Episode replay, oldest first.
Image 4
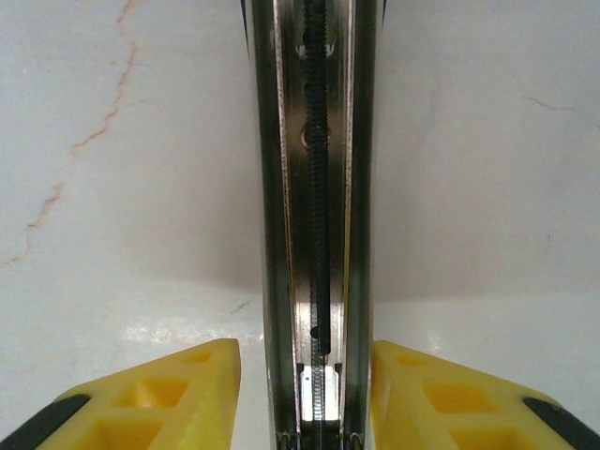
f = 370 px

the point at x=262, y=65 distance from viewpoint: 0.069 metres
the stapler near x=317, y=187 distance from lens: 0.072 metres
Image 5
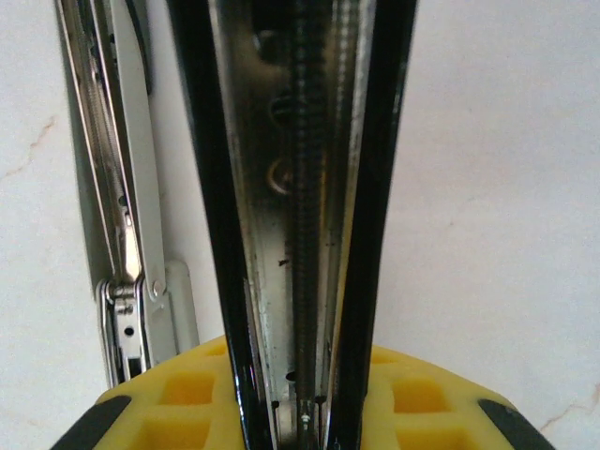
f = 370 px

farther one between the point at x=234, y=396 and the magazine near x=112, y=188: the magazine near x=112, y=188
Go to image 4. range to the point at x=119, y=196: 0.099 metres
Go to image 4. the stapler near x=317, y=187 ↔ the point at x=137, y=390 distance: 0.052 metres
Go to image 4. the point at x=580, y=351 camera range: 0.106 metres
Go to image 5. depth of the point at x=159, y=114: 0.157 metres
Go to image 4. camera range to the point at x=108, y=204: 0.100 metres
